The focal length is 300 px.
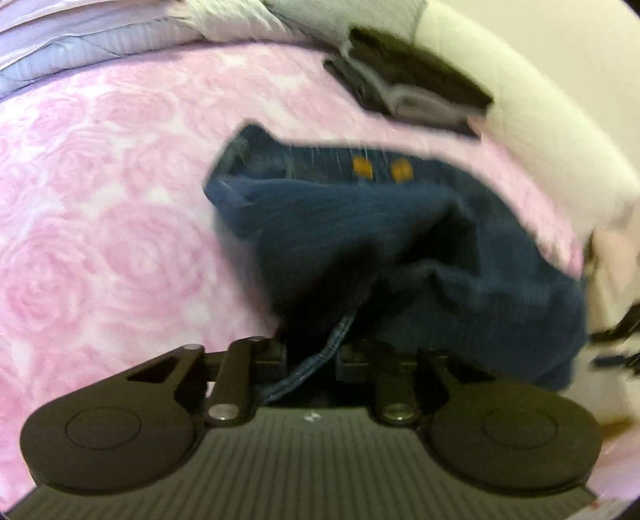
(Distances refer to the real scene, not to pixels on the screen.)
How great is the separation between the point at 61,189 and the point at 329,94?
0.471m

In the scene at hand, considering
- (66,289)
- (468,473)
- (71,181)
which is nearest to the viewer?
(468,473)

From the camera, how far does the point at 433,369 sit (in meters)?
0.080

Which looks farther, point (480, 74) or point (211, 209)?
point (480, 74)

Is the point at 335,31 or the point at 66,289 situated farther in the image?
the point at 335,31

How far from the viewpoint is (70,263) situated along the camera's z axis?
19.7 cm

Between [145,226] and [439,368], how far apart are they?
26.0 centimetres

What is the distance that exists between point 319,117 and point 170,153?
0.244m

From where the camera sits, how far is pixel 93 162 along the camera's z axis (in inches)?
10.27

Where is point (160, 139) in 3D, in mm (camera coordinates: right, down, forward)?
(-187, -147, 312)

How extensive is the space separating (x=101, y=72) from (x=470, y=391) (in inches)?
24.64

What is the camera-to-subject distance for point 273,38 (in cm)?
60.5

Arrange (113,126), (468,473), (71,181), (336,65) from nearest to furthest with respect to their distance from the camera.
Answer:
(468,473) → (71,181) → (113,126) → (336,65)

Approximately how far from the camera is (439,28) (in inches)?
24.75

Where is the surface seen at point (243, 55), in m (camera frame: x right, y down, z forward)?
(-0.148, -0.426, 0.512)

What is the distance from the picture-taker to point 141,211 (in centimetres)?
25.1

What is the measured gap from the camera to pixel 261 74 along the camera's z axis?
47.9 centimetres

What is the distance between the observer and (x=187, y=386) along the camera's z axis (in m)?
0.075

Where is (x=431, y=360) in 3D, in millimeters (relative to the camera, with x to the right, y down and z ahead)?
(36, 31, 85)

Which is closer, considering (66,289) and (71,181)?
(66,289)

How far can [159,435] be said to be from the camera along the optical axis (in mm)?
49

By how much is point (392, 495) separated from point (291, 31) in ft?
2.769

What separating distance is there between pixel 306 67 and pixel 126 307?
1.953 feet
